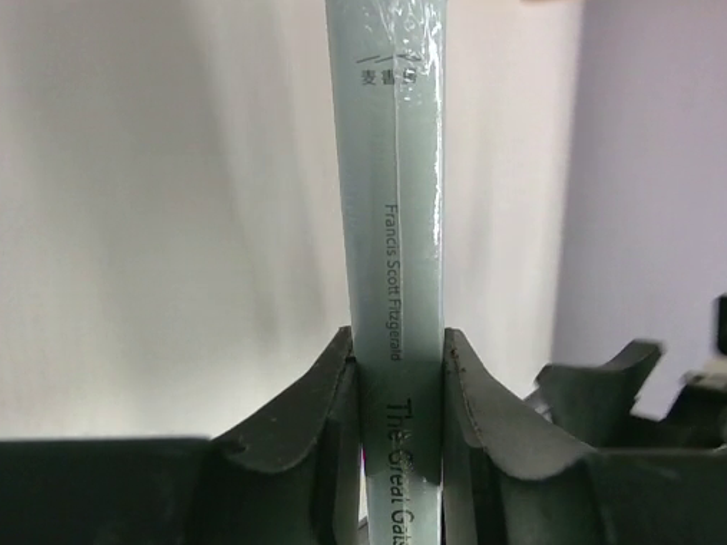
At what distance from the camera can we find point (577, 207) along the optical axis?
2.367ft

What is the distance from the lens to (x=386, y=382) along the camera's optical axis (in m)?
0.117

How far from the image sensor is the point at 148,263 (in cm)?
26.8

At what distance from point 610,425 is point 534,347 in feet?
1.256

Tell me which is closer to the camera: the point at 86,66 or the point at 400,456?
the point at 400,456

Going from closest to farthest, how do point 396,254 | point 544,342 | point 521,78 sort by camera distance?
point 396,254 → point 521,78 → point 544,342

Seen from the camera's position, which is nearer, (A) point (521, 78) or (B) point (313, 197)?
(B) point (313, 197)

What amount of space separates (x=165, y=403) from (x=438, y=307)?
0.215 meters

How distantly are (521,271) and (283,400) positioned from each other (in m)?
0.572

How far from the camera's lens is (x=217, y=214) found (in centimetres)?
29.5

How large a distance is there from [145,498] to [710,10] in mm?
763

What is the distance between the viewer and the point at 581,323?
742mm

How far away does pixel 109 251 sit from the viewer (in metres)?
0.253

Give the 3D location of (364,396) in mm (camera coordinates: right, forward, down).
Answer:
(0, 119, 26)

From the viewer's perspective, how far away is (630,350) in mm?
365

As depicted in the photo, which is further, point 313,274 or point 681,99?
point 681,99

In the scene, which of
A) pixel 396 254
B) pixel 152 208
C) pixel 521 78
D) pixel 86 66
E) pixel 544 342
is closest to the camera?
pixel 396 254

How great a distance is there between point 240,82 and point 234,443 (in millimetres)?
257

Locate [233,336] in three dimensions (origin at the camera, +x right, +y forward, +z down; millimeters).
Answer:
(-71, 313, 35)

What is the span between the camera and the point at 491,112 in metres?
0.526

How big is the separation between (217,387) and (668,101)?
614 mm

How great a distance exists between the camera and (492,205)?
552 millimetres

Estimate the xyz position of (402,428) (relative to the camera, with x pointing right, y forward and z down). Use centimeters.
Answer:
(0.8, 12.0, 3.3)
